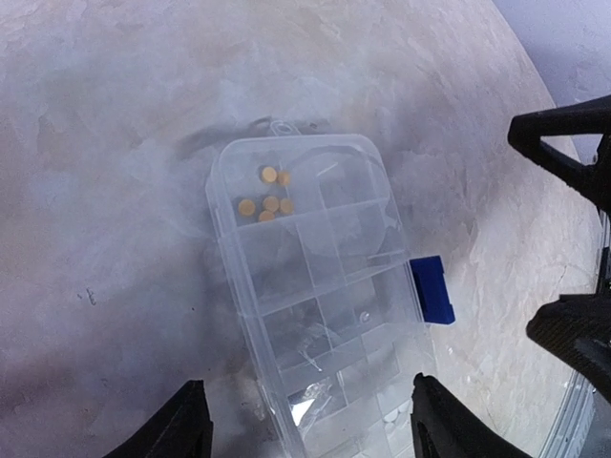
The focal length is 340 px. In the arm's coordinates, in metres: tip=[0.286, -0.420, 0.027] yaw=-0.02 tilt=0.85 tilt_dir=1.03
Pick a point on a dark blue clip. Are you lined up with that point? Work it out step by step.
Dark blue clip: pixel (431, 289)
Going straight down, the gripper lands at: (288, 387)
Gap right in the image ≈ 0.047 m
Gap up in the image ≈ 0.033 m
Image right, in the arm's axes = (cos(yaw), sin(yaw)) = (cos(-0.02), sin(-0.02)) = (1.000, -0.020)
Image up, in the arm's axes = (-sin(yaw), cos(yaw)) = (0.020, 1.000)
Move = gap right × image right + gap up × image up = 0.047 × (1.000, -0.020) + 0.033 × (0.020, 1.000) = (0.048, 0.032) m
Target = tip + move = (0.286, -0.420) + (0.048, 0.032) = (0.334, -0.388) m
Length of the move = √(0.048² + 0.032²) = 0.058 m
Lined up (within 0.02 m)? 0.058 ≥ 0.02, so no
